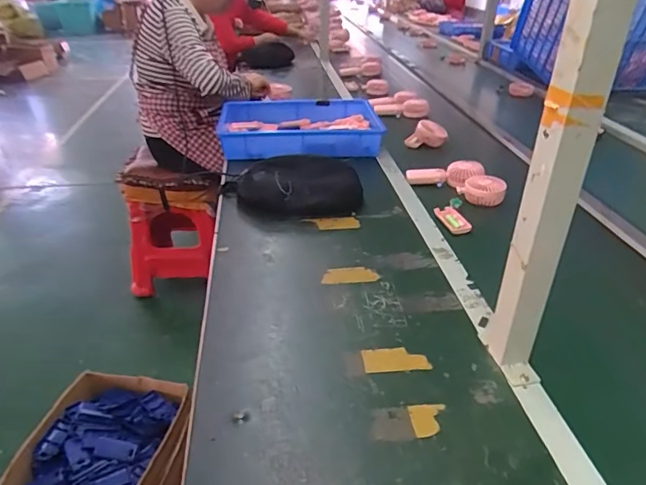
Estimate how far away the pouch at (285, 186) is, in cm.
101.0
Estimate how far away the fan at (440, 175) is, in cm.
115.3
